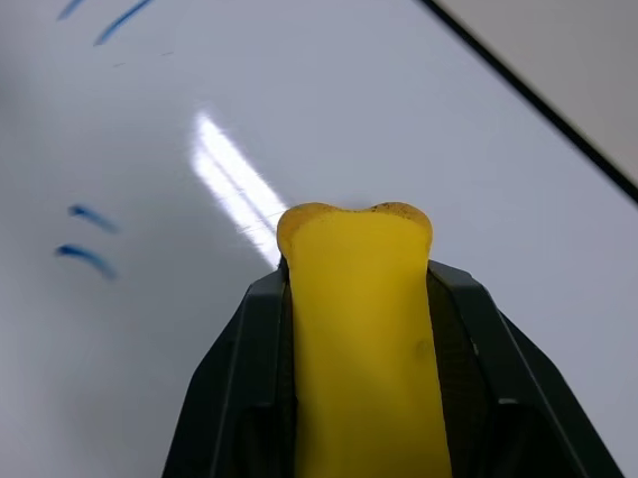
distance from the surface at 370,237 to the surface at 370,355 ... 2.7cm
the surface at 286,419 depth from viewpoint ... 6.5cm
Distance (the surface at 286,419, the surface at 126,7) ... 16.6cm
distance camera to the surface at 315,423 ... 7.6cm
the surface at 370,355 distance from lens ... 8.0cm
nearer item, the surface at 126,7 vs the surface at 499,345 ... The surface at 499,345
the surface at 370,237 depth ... 9.6cm
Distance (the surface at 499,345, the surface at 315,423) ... 3.3cm
